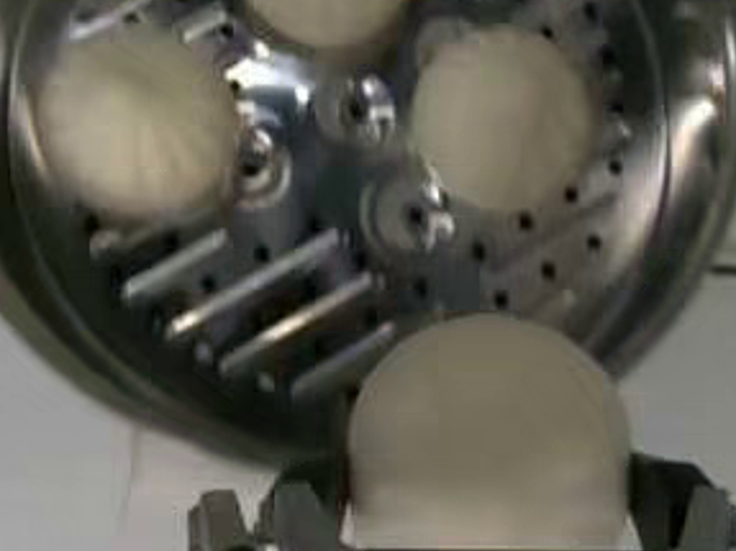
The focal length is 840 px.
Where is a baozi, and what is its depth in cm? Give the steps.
Position in the image: (485, 434)
Opposite edges: (347, 433), (629, 433)
Apparent size = 629 - 347 = 282 px
True size: about 7.6 cm
Depth = focal length * true size / apparent size = 840 * 7.6 / 282 = 22.6 cm
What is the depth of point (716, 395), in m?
0.519
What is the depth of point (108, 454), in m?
0.470
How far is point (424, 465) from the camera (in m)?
0.219
